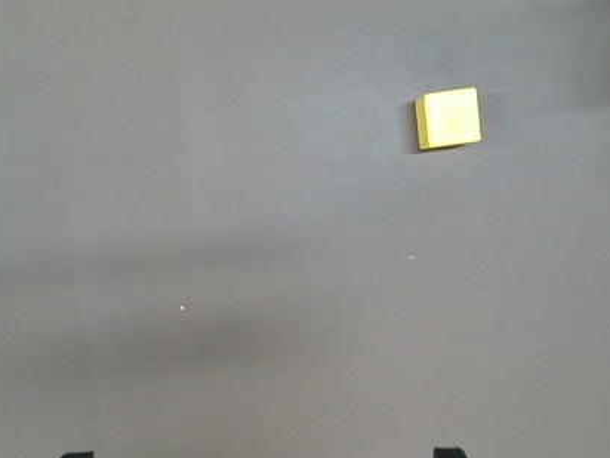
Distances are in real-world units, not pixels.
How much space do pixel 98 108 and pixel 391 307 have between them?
0.363 metres

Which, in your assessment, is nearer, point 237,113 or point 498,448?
point 237,113

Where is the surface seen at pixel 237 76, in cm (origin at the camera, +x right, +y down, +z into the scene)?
(-6.7, -15.2, 57.8)

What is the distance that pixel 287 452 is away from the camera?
2.035 feet

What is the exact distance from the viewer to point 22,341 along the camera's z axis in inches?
23.88

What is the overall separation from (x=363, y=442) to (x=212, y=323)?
0.210 metres

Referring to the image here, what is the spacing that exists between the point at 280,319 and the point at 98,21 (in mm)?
351

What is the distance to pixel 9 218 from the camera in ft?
1.942

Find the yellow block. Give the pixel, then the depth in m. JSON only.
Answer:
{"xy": [449, 120], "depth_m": 0.538}

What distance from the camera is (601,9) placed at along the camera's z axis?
57.1 cm

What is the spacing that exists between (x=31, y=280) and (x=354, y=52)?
409mm

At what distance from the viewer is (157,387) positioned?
612 mm

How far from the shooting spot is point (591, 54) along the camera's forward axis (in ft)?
1.888

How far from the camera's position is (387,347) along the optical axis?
1.992 ft

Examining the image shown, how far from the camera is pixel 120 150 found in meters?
0.585

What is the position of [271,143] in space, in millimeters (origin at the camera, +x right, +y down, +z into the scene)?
(-34, -86, 585)
